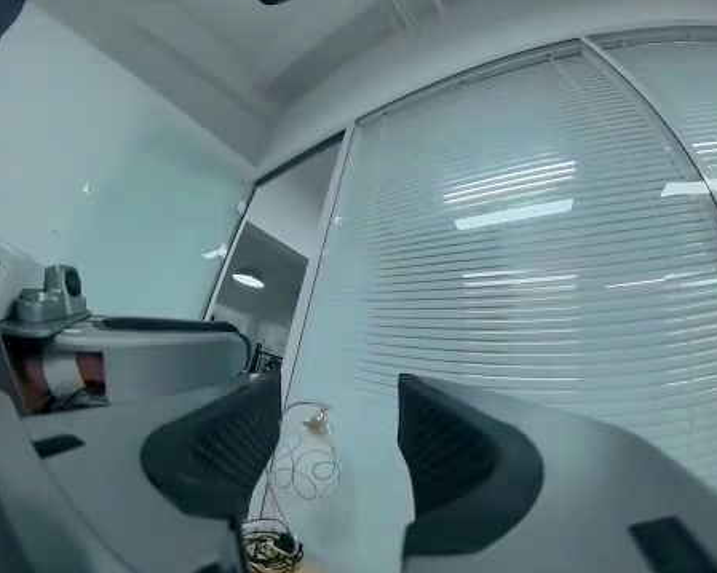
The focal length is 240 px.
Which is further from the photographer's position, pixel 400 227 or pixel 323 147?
pixel 323 147

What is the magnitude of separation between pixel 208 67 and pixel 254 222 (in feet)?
4.882

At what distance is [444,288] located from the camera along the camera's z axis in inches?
22.10

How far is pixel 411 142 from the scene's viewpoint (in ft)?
2.661

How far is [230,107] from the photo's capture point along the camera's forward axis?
155.5cm

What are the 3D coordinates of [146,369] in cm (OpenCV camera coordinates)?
(-9.1, 4.0, 8.2)

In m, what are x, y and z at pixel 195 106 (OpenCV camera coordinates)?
(-1.278, -1.409, 1.327)

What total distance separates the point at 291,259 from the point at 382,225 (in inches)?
62.33

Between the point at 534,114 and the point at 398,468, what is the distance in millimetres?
1007

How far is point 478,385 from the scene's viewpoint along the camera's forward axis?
1.479 feet

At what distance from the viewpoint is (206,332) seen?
0.358 ft

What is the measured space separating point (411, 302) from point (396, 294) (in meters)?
0.047

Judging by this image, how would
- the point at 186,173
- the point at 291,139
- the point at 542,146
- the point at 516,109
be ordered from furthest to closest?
the point at 291,139
the point at 186,173
the point at 516,109
the point at 542,146

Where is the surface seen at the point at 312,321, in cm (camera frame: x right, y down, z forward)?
(-14.2, 11.1, 74.4)

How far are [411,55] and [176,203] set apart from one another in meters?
1.686

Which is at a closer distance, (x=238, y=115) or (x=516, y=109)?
(x=516, y=109)

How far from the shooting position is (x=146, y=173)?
3.284 feet

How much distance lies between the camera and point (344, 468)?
0.517 meters

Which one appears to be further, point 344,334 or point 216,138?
point 216,138

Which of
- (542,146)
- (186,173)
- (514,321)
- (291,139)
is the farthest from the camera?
(291,139)

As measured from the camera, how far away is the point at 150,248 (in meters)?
1.070

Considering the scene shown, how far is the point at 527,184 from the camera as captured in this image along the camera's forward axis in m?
0.513

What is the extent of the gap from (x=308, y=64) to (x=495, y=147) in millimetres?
1991
